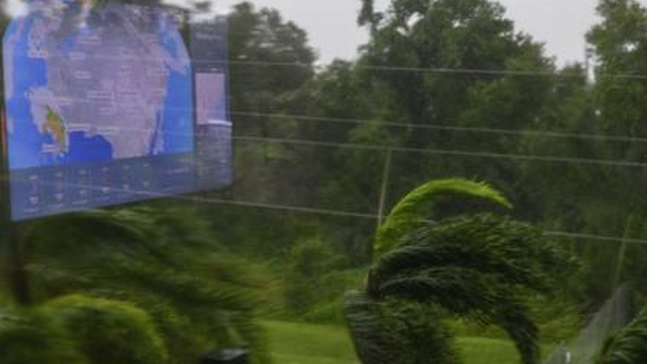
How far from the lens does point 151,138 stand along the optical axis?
8.46 metres

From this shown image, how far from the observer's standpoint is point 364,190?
12.0 m

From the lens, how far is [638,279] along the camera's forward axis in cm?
1183

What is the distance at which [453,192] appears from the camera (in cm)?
757

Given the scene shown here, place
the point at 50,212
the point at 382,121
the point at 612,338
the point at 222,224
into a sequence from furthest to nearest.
the point at 382,121
the point at 222,224
the point at 50,212
the point at 612,338

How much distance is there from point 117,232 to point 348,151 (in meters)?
5.25

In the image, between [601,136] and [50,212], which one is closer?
[50,212]

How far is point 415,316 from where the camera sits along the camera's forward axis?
644cm

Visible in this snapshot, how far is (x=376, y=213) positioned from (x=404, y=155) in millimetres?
1431

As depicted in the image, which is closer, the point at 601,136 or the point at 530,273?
the point at 530,273

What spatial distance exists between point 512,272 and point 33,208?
2.98m

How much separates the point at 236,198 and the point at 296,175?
6.06ft

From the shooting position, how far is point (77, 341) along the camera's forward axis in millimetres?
6567

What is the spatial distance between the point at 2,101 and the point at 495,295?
3410 millimetres

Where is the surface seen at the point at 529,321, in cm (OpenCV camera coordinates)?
(118, 80, 657)

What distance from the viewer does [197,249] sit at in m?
7.79

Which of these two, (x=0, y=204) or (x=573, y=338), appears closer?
(x=0, y=204)

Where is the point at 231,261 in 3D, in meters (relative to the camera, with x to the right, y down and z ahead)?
(-0.63, 0.55, 8.04)

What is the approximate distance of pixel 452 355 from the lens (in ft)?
21.2

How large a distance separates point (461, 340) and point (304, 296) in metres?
2.64

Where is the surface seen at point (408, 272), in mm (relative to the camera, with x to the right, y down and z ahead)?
(494, 521, 6679)

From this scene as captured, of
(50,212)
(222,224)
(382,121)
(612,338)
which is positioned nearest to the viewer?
(612,338)

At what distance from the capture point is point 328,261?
1057 cm
